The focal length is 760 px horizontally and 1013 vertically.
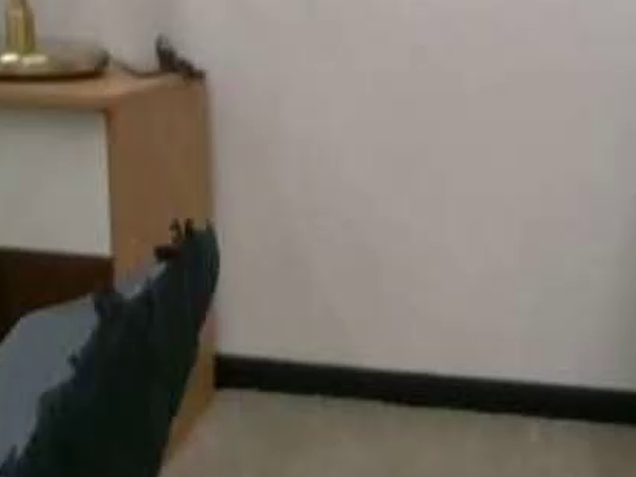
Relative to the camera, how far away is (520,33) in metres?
1.22

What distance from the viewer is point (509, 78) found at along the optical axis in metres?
1.23

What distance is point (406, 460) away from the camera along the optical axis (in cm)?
120.5

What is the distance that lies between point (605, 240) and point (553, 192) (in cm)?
11.1

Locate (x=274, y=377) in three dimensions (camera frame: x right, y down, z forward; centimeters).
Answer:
(-7.2, 19.1, 141.4)

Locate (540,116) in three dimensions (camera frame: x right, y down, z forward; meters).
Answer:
(0.376, -0.155, 1.229)

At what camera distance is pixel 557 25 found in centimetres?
119.8

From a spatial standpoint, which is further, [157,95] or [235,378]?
[235,378]

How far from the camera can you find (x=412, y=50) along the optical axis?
127.0 centimetres

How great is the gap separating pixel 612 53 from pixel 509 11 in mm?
178

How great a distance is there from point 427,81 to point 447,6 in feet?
0.32

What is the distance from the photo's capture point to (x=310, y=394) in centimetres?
140.9

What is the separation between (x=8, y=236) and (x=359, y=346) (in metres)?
0.57

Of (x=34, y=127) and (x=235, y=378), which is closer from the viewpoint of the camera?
(x=34, y=127)

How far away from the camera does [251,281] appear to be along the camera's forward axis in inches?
55.29

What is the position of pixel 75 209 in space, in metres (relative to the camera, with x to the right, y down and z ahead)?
(-0.314, -0.028, 1.080)

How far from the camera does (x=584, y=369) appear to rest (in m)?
1.28

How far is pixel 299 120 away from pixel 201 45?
0.19 m

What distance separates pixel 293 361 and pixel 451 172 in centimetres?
39.3

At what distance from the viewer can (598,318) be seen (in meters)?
1.26
